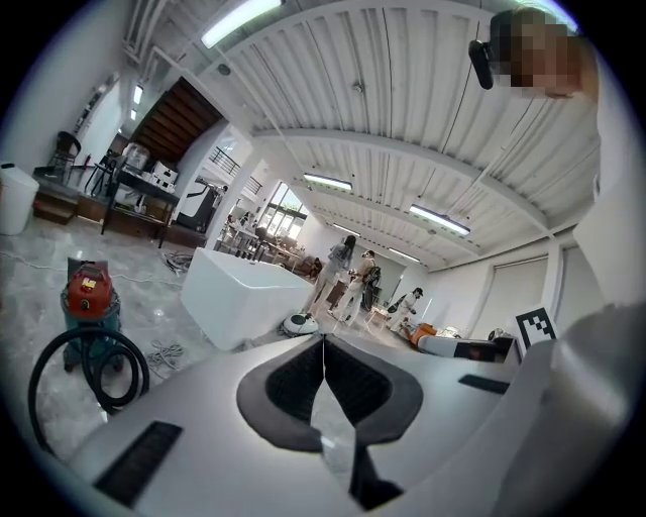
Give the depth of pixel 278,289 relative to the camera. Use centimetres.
Around 133.7 centimetres
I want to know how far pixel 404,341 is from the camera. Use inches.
Around 143.5 inches
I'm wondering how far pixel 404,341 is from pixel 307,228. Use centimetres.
Around 486.8 centimetres
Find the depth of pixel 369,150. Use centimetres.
Around 213.8 centimetres
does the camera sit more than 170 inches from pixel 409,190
No
